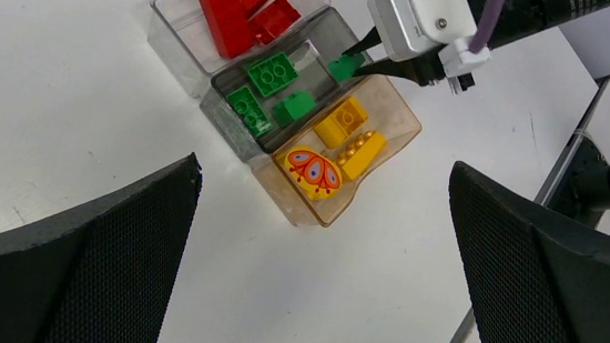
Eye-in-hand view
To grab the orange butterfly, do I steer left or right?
left
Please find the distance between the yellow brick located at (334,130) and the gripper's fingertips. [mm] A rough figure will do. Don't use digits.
three hundred eleven millimetres
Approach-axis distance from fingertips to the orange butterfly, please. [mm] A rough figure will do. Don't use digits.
one hundred forty-five millimetres
